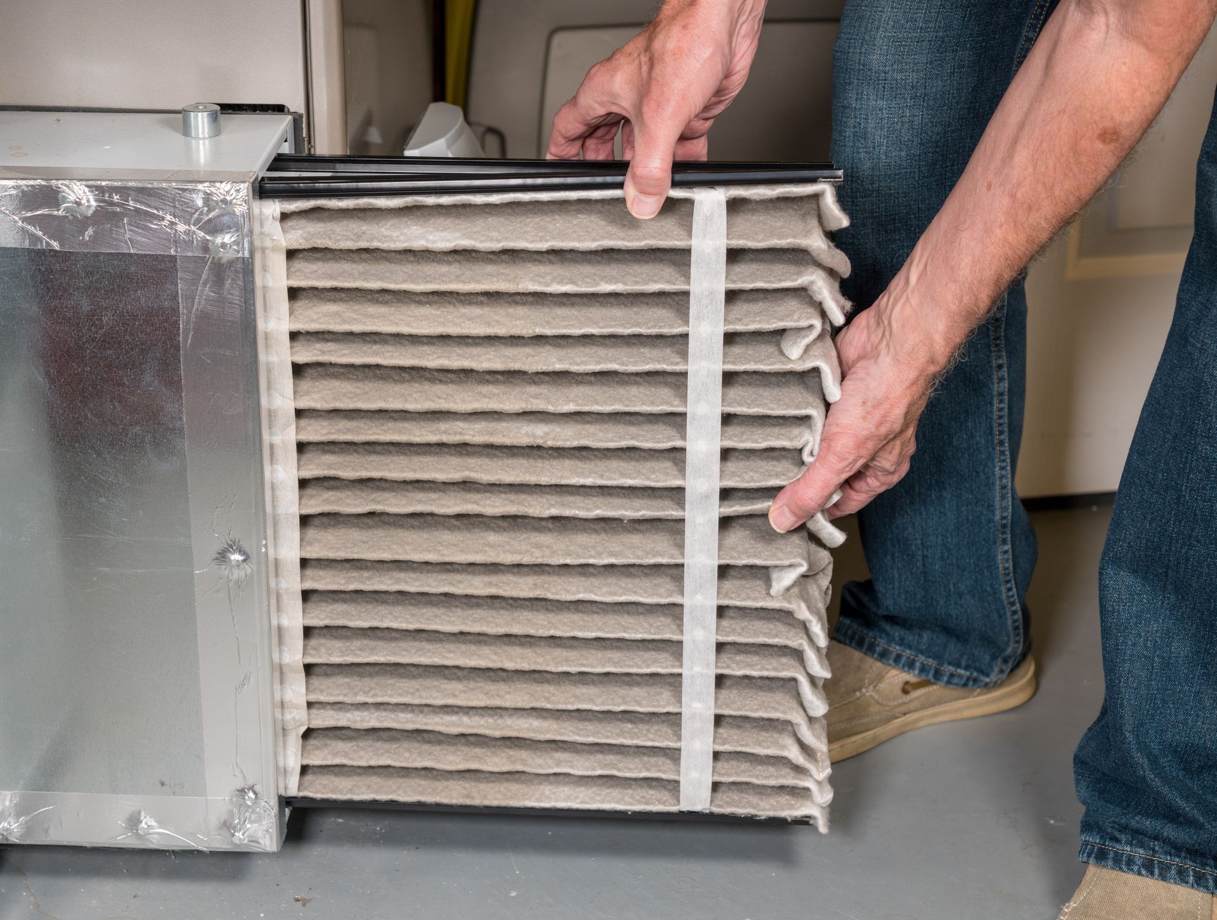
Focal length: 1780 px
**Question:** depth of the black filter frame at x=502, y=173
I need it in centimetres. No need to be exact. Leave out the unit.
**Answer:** 113

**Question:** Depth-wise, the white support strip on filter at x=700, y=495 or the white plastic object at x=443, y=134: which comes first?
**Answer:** white support strip on filter

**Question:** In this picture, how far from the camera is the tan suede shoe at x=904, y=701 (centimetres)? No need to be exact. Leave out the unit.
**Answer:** 150

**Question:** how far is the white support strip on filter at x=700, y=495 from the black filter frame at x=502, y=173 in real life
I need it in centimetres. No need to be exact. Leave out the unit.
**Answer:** 25

